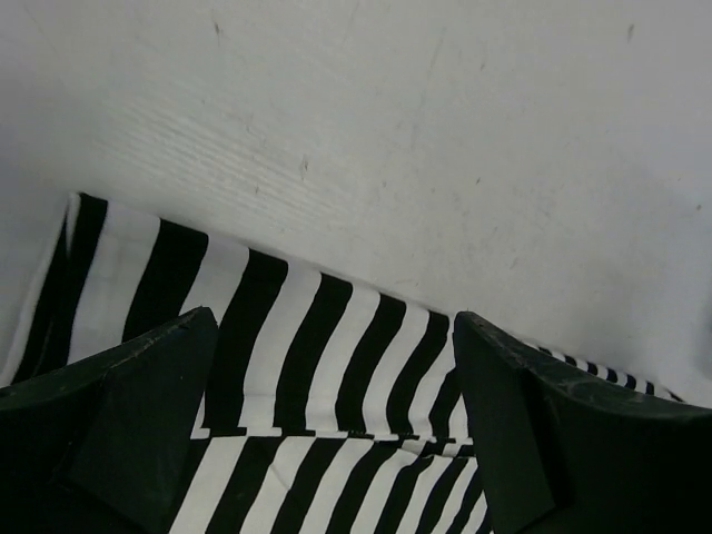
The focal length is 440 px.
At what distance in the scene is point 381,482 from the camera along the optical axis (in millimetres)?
291

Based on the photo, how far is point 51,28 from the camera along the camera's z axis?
15.2 cm

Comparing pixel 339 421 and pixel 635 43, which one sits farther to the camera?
pixel 635 43

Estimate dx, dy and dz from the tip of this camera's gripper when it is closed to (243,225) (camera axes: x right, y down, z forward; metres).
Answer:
(-0.043, -0.038, 0.054)

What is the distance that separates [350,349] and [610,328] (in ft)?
0.92

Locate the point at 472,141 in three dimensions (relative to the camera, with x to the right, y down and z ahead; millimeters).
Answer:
(75, -78, 262)

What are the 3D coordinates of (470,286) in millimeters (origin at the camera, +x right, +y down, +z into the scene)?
(81, 10, 289)

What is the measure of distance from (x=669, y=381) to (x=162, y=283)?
0.55m

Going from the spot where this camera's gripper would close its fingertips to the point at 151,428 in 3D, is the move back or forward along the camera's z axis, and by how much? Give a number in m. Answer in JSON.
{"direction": "back", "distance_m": 0.045}

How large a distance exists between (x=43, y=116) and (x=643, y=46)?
0.39 m

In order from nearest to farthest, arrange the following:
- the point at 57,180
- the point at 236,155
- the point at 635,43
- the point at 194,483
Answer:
the point at 57,180, the point at 236,155, the point at 194,483, the point at 635,43

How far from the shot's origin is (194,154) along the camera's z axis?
0.18m

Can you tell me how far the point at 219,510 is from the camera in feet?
0.76

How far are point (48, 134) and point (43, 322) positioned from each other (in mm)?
72

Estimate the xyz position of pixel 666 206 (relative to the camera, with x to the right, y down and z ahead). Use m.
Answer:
(0.293, -0.060, 0.397)

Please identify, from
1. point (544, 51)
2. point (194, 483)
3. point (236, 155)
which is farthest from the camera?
point (544, 51)

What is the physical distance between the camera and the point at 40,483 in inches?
2.68

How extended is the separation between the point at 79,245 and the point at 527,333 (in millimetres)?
299

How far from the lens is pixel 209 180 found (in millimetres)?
191

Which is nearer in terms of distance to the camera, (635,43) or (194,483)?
(194,483)

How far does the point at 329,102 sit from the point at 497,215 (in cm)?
13.9

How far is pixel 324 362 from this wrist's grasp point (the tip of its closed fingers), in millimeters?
101

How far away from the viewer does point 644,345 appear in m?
0.44

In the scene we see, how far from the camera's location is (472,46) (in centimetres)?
24.5

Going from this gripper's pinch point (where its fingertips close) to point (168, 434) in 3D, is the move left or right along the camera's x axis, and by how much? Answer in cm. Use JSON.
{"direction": "left", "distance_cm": 4.1}

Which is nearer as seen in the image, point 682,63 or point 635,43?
point 635,43

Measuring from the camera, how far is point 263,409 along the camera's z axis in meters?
0.23
